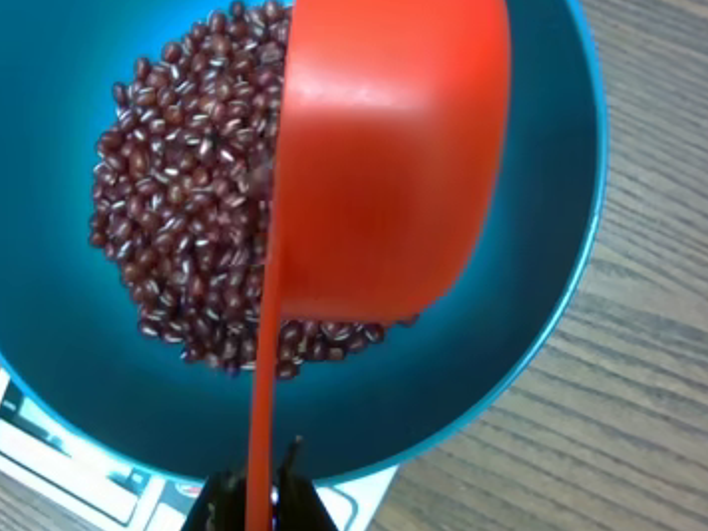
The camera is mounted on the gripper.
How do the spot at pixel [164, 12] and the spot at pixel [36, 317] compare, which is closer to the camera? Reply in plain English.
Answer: Between the spot at pixel [164, 12] and the spot at pixel [36, 317], the one more in the foreground is the spot at pixel [36, 317].
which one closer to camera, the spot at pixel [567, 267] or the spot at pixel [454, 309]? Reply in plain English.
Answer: In this photo, of the spot at pixel [567, 267] and the spot at pixel [454, 309], the one closer to the camera is the spot at pixel [567, 267].
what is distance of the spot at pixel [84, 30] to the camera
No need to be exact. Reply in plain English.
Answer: The photo places the spot at pixel [84, 30] at a depth of 19 centimeters.
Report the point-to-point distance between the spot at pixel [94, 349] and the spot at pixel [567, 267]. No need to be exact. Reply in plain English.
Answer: Going straight from the spot at pixel [94, 349] to the spot at pixel [567, 267] covers 13 centimeters.
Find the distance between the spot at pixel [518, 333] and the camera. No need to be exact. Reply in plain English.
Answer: The camera is separated from the spot at pixel [518, 333] by 16 centimeters.
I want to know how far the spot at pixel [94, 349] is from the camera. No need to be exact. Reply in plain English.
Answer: The spot at pixel [94, 349] sits 18 centimeters from the camera.
